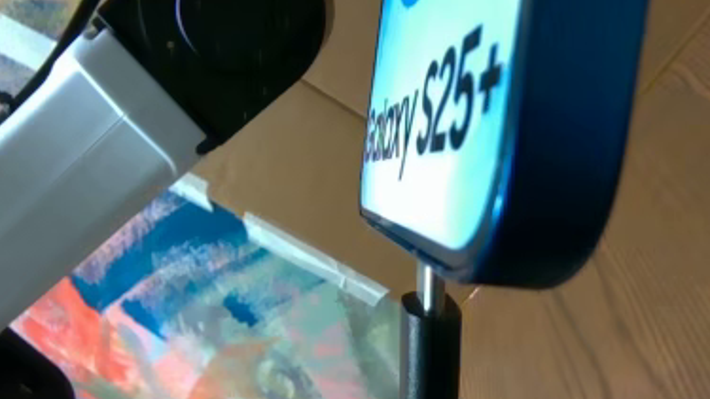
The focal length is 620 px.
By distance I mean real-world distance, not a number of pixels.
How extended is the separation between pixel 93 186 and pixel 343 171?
0.603 metres

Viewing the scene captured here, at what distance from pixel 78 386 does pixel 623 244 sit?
2.898 feet

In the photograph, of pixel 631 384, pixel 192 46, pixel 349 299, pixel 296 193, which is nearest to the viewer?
pixel 192 46

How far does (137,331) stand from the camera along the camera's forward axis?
0.973 meters

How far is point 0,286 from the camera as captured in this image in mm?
239

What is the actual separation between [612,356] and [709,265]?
0.365 ft

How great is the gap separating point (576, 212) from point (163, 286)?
953mm

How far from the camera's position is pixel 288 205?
0.853 m

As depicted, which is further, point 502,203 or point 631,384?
point 631,384

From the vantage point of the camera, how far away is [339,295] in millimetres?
903

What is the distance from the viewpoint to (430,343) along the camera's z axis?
0.247 feet

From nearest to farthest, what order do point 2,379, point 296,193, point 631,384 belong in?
point 2,379, point 631,384, point 296,193

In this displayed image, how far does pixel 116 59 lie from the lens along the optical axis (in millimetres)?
208

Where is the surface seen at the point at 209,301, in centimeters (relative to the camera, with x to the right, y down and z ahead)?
(-21.7, 15.5, 93.7)

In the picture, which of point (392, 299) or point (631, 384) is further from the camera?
point (392, 299)

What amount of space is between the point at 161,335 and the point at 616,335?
703mm

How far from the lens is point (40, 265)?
0.779ft

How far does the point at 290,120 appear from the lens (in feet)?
2.642

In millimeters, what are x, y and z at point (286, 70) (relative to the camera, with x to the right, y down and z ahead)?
(-22, -43, 212)

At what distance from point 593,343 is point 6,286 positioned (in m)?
0.475

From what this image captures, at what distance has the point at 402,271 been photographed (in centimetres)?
87.0

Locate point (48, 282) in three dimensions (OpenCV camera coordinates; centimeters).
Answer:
(-11.8, 3.3, 24.4)

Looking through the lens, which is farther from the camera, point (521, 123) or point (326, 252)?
point (326, 252)
